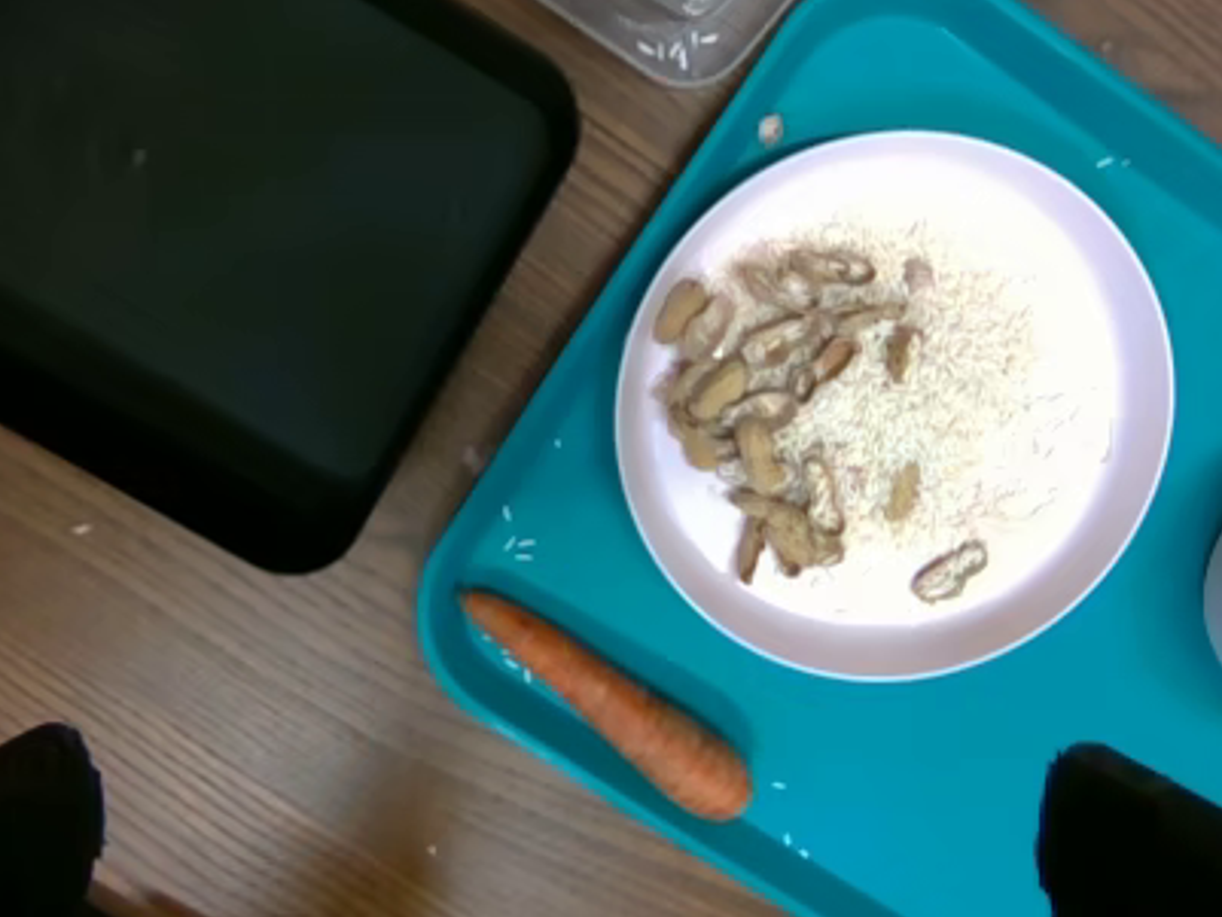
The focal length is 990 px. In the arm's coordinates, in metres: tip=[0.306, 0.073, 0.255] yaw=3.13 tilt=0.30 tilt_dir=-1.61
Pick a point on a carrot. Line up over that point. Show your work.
Carrot: pixel (681, 754)
Going straight down, the gripper lands at: (565, 411)
Gap right in the image ~ 0.042 m
Gap up in the image ~ -0.119 m
Image right, in the arm's axes = (cos(yaw), sin(yaw)) = (cos(3.13), sin(3.13)) = (-1.000, 0.012)
Image up, in the arm's axes = (-sin(yaw), cos(yaw)) = (-0.012, -1.000)
Move = gap right * image right + gap up * image up = 0.042 * (-1.000, 0.012) + (-0.119) * (-0.012, -1.000) = (-0.041, 0.120) m
Goal = tip + move = (0.306, 0.073) + (-0.041, 0.120) = (0.265, 0.193) m
Length of the move = sqrt((-0.041)**2 + 0.120**2) = 0.127 m
Already lined up (within 0.02 m)? 0.127 >= 0.02, so no
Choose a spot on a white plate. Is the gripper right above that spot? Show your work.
White plate: pixel (918, 175)
Going straight down, the gripper lands at: (565, 411)
Gap right in the image ~ 0.117 m
Gap up in the image ~ 0.082 m
Image right, in the arm's axes = (cos(yaw), sin(yaw)) = (cos(3.13), sin(3.13)) = (-1.000, 0.012)
Image up, in the arm's axes = (-sin(yaw), cos(yaw)) = (-0.012, -1.000)
Move = gap right * image right + gap up * image up = 0.117 * (-1.000, 0.012) + 0.082 * (-0.012, -1.000) = (-0.118, -0.081) m
Goal = tip + move = (0.306, 0.073) + (-0.118, -0.081) = (0.188, -0.008) m
Length of the move = sqrt((-0.118)**2 + (-0.081)**2) = 0.143 m
Lined up (within 0.02 m)? 0.143 >= 0.02, so no
